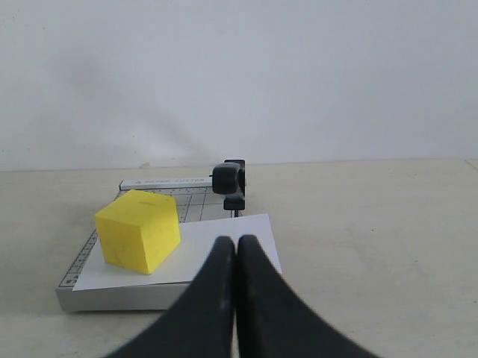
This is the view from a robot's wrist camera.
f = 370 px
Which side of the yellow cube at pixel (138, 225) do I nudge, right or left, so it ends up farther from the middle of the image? right
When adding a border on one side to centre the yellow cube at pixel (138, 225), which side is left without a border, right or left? right
